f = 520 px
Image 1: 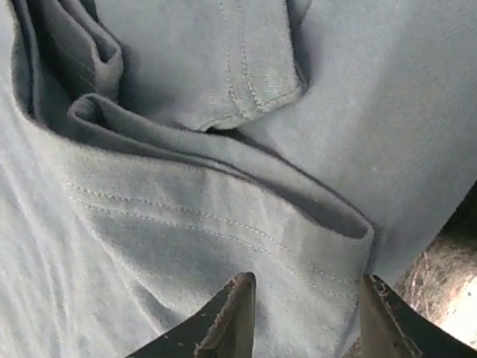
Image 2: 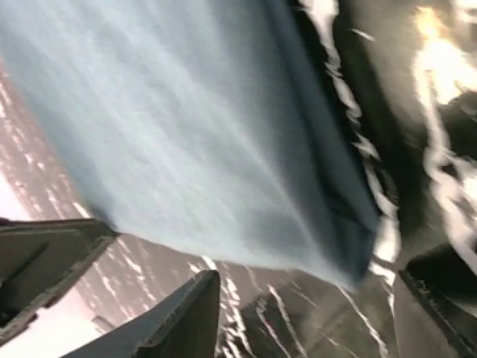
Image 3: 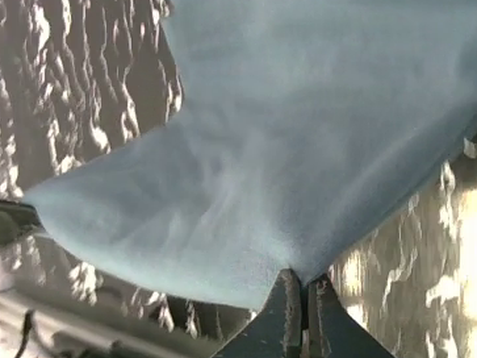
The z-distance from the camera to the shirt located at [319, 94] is twenty-nine centimetres.
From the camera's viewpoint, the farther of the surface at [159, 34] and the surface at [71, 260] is the surface at [71, 260].
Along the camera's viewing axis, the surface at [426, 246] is twenty-seven centimetres out.
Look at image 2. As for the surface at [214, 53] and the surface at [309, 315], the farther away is the surface at [309, 315].
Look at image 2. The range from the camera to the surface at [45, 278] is thirty-two centimetres.
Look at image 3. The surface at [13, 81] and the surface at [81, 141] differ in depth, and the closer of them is the surface at [81, 141].
